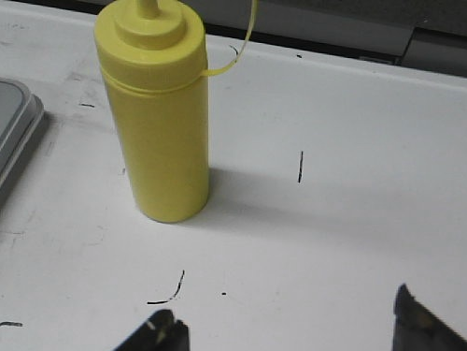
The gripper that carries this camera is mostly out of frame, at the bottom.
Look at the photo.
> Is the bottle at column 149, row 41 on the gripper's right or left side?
Left.
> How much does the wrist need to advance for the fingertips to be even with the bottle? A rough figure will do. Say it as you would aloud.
Sixteen centimetres.
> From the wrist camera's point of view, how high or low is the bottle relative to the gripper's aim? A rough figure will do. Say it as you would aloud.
Up by seven centimetres.
